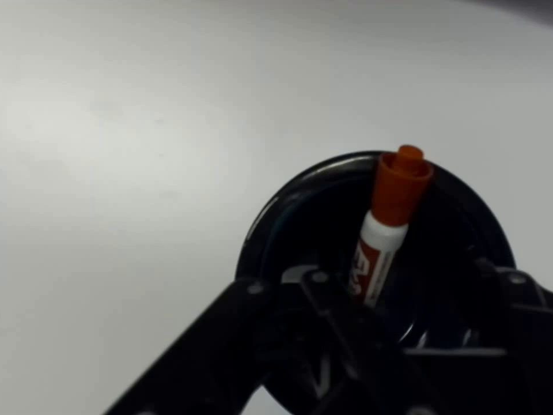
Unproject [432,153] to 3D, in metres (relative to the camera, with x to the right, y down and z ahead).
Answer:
(0.096, -0.033, 0.252)

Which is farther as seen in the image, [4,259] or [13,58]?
[13,58]

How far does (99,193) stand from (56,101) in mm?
63

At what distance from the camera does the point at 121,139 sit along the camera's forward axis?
260 millimetres

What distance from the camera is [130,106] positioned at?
26.3 centimetres

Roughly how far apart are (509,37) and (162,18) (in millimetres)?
223

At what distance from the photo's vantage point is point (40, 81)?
268mm

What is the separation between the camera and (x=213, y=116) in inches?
10.26

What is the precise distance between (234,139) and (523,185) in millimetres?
178

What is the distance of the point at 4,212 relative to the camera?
0.255 m

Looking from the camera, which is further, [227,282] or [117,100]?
[117,100]

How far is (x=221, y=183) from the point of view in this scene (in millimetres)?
253

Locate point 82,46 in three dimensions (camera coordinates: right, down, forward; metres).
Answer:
(-0.118, -0.099, 0.272)

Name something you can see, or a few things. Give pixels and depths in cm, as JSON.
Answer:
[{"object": "slim marker", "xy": [383, 248], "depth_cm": 15.1}]

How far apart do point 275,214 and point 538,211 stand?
17.9cm

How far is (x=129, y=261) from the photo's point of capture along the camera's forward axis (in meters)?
0.247

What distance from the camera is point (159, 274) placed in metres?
0.245
